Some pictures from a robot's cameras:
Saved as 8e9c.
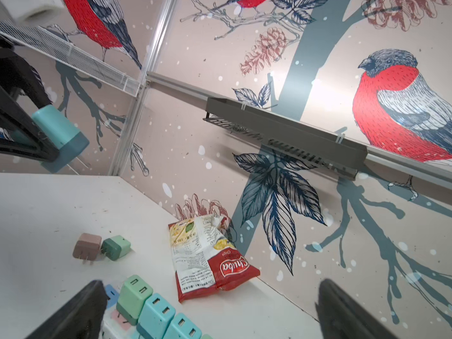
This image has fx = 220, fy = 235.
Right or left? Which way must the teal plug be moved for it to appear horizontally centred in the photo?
Right.

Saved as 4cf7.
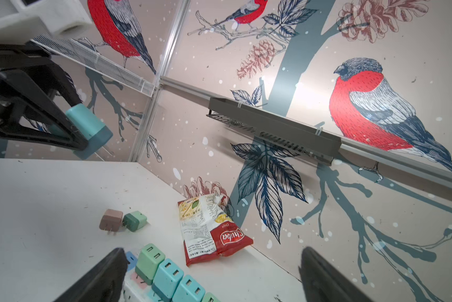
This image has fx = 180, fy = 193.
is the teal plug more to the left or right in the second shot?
Left.

